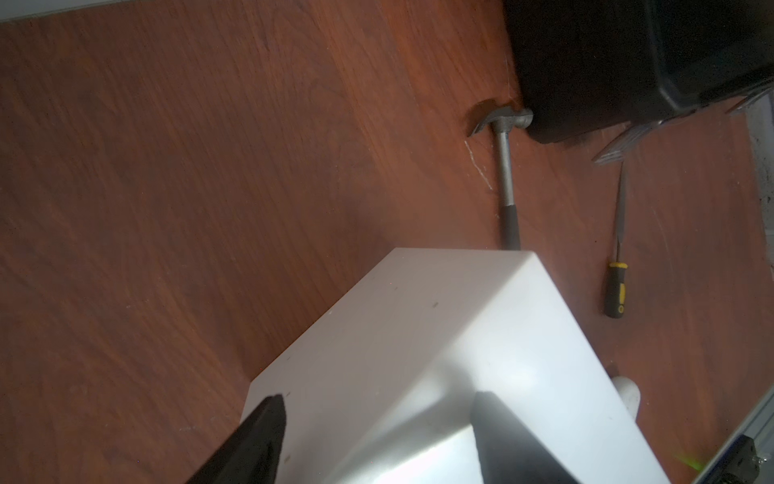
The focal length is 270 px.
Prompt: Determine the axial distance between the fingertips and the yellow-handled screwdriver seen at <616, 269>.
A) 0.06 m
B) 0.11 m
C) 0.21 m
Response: C) 0.21 m

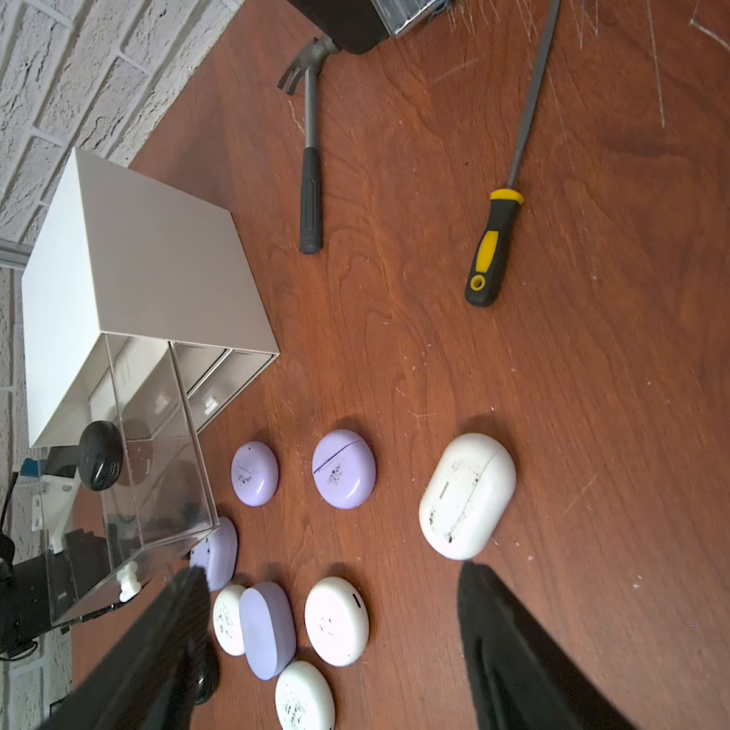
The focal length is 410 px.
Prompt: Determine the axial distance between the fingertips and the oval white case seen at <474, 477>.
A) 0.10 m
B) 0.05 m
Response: A) 0.10 m

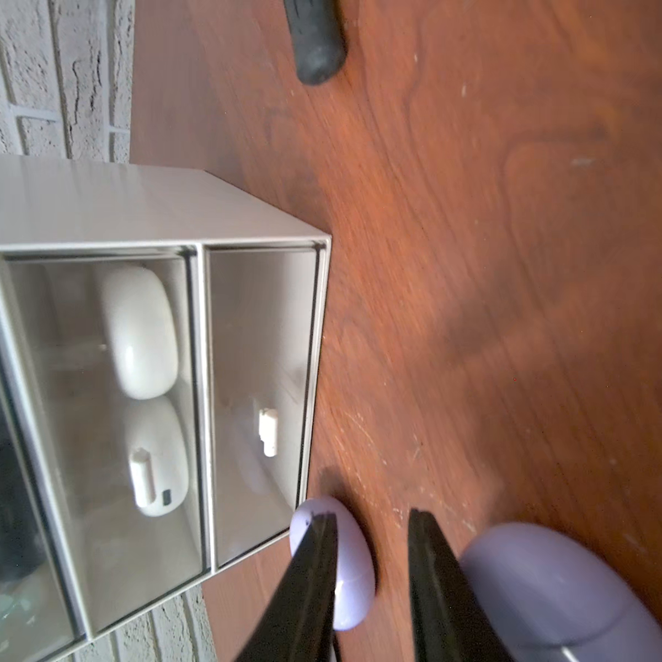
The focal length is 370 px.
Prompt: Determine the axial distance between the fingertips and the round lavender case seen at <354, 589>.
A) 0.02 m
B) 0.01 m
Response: A) 0.02 m

